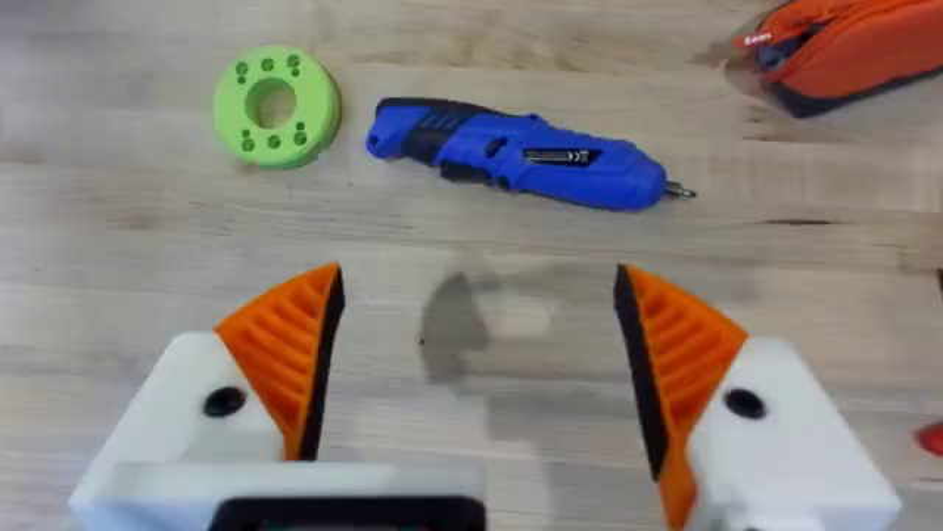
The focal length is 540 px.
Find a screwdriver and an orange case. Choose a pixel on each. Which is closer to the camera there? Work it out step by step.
Screwdriver: at (514, 155), depth ≈ 35.2 cm
Orange case: at (853, 43), depth ≈ 31.6 cm
Depths: 31.6 < 35.2
Closer: orange case
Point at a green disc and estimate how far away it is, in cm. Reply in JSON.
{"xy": [276, 102], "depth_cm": 40.4}
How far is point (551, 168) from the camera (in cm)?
34.9
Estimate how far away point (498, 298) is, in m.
0.388
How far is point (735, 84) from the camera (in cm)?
39.1
